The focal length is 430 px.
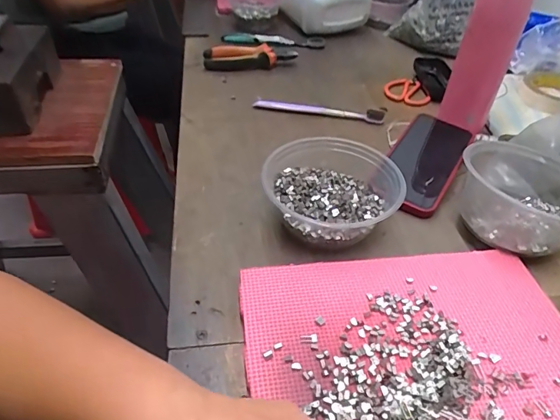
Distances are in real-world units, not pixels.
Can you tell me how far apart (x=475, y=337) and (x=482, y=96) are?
1.121 feet

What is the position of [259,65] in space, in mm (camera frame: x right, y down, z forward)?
(-34, -244, 730)

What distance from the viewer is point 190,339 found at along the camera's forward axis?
35.3 cm

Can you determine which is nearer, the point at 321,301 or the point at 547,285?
the point at 321,301

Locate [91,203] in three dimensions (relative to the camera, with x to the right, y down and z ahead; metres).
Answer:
(-0.277, -0.010, 0.637)

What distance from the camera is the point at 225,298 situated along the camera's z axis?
0.379 meters

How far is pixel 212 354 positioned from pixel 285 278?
8.8 centimetres

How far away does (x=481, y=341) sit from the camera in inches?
13.64

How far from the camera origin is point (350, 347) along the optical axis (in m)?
0.334

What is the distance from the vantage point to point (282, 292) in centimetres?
37.2

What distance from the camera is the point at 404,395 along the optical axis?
308 mm

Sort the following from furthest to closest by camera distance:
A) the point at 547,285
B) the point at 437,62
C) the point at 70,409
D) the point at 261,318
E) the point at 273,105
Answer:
1. the point at 437,62
2. the point at 273,105
3. the point at 547,285
4. the point at 261,318
5. the point at 70,409

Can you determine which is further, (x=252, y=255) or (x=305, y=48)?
(x=305, y=48)

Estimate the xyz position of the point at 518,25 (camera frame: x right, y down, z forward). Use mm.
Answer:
(281, -217, 509)

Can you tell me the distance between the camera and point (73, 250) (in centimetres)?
70.3

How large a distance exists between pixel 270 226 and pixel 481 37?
1.134ft

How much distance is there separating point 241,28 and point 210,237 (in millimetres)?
552

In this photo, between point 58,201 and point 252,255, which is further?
point 58,201

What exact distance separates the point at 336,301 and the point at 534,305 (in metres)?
0.173

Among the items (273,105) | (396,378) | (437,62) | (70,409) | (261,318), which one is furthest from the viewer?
(437,62)

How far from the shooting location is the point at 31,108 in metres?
0.619

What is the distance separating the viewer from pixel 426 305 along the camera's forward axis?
36.8cm

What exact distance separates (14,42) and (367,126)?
1.699ft
